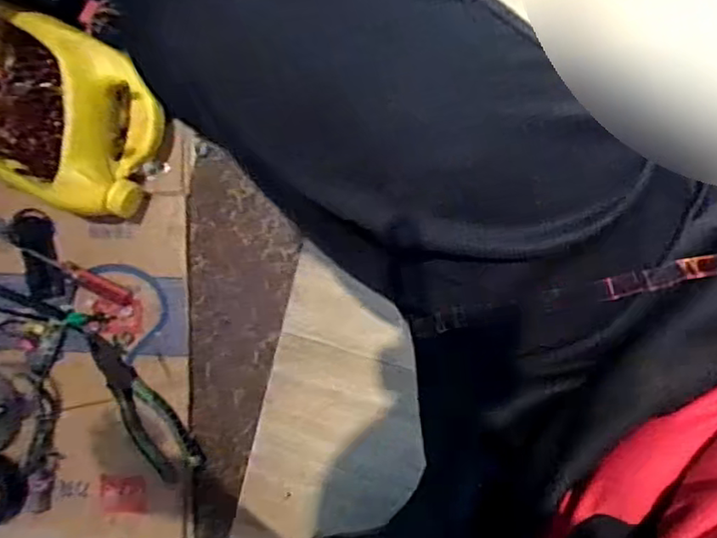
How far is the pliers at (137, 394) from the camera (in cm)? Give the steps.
Edge pixels: (82, 334), (178, 474)
Actual span across the line of sight ≈ 20.5 cm
Span in the image = √((178 − 82)² + (474 − 334)²) = 170 px
Focal length ≈ 650 px
Distance from the camera = focal length × actual span / span in the image = 650 × 20.5 / 170 = 78.4 cm
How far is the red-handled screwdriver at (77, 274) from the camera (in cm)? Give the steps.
Edge pixels: (21, 253), (134, 303)
Actual span across the line of sight ≈ 15.1 cm
Span in the image = √((134 − 21)² + (303 − 253)²) = 124 px
Distance from the camera = focal length × actual span / span in the image = 650 × 15.1 / 124 = 79.2 cm
